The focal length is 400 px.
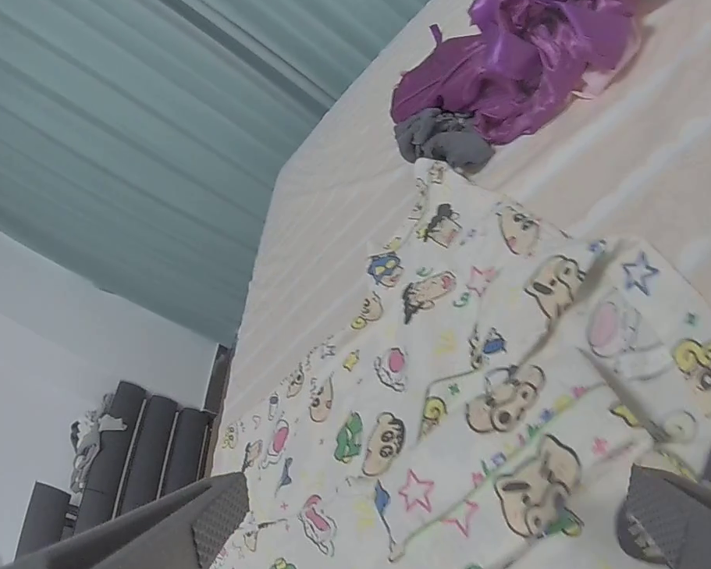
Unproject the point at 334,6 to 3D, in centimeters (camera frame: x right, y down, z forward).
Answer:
(-11.3, -104.7, 135.5)

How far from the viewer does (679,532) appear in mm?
59

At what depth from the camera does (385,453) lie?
0.30m

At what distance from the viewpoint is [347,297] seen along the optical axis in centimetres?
50.7

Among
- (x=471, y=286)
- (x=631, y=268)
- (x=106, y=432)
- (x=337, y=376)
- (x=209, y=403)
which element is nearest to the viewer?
(x=631, y=268)

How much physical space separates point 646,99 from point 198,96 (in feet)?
5.70

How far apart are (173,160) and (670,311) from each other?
6.511 feet

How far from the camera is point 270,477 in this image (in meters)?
0.46

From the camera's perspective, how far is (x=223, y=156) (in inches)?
69.78

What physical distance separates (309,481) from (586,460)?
304 mm

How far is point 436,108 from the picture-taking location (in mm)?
481

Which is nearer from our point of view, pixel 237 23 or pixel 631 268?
pixel 631 268

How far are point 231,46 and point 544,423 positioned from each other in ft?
5.67

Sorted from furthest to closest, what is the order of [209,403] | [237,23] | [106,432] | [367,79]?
[209,403] > [106,432] > [237,23] > [367,79]

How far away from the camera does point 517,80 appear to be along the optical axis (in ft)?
1.09

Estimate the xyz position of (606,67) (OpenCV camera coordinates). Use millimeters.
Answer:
(209, -189, 276)

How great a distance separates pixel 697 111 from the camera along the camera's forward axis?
20.3 cm

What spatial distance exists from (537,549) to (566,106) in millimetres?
360

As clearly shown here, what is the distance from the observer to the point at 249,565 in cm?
36.9

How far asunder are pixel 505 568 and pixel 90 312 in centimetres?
243.3

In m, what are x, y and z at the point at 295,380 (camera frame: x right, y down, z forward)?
(-0.076, 0.119, 0.500)

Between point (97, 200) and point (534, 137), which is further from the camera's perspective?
point (97, 200)

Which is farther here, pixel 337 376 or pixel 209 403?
pixel 209 403
